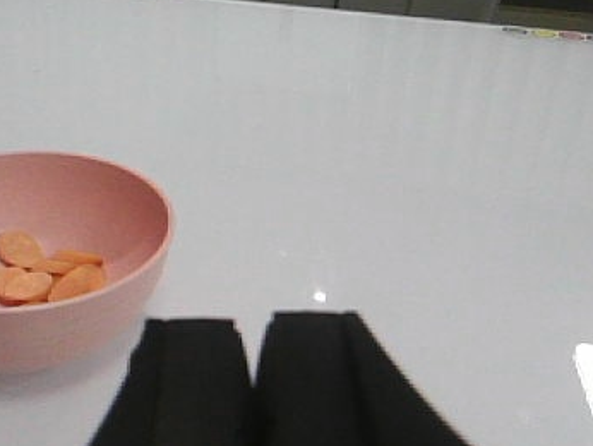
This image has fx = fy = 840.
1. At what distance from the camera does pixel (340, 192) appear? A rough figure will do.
54 centimetres.
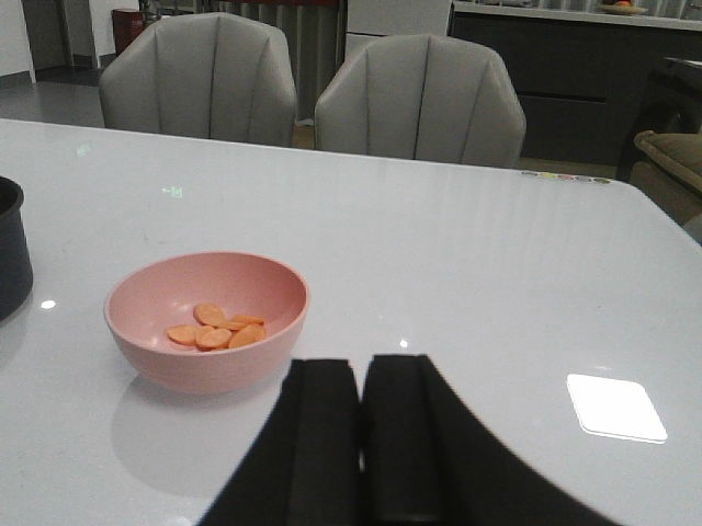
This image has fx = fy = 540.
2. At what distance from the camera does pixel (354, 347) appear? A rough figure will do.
42 centimetres.
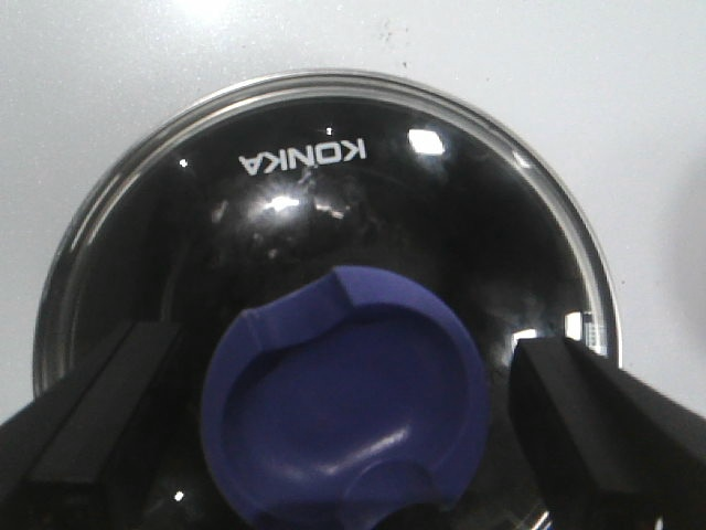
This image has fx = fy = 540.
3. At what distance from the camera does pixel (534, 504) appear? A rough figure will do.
16 centimetres.
